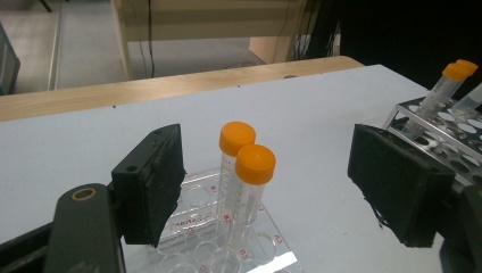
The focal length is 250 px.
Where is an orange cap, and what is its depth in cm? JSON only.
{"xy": [256, 158], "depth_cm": 12.8}
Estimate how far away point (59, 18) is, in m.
2.45
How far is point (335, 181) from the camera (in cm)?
28.9
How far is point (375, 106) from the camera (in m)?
0.44
